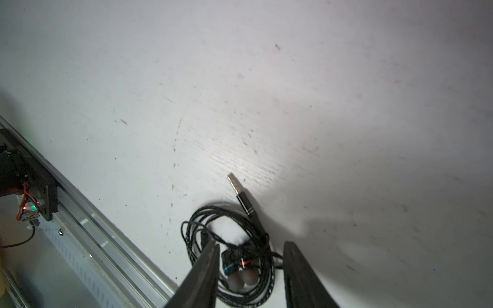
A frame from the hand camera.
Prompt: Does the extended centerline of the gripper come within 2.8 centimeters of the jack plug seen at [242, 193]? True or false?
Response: true

